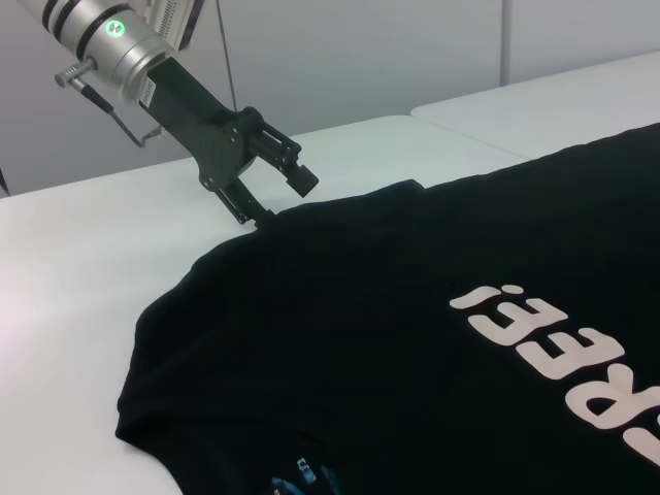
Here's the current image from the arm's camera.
Query: What's the camera depth reading for the surface at <176, 289>? Round it.
Result: about 44cm
Query: please estimate depth for the surface at <359, 207>
Round it.
Result: about 55cm
Query: Next: depth of the surface at <291, 221> minus depth of the surface at <415, 393>. Round it.
Result: about 20cm
Query: Compute the depth of the surface at <205, 174> in camera coordinates. Round it.
Result: about 49cm
Query: which of the surface at <349, 371> and the surface at <221, 458> does the camera see from farther away
Result: the surface at <349, 371>
